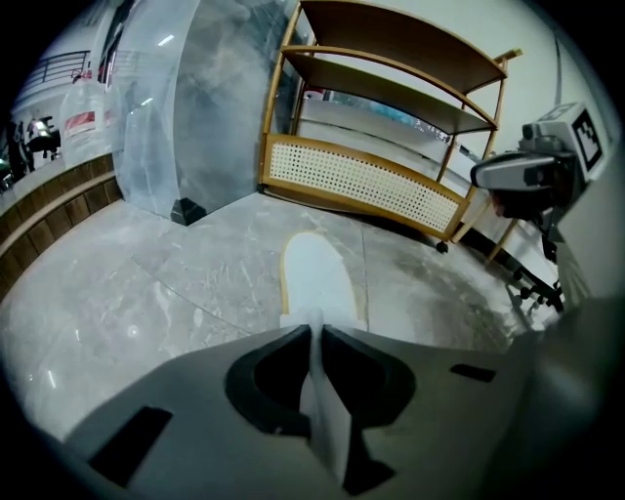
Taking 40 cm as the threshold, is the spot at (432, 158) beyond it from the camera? yes
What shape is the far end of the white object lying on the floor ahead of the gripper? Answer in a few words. Rounded, like an oval
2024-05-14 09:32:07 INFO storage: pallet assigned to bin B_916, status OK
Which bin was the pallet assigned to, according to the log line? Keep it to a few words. Bin B_916
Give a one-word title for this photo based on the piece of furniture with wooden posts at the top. Shelf
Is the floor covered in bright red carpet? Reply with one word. No
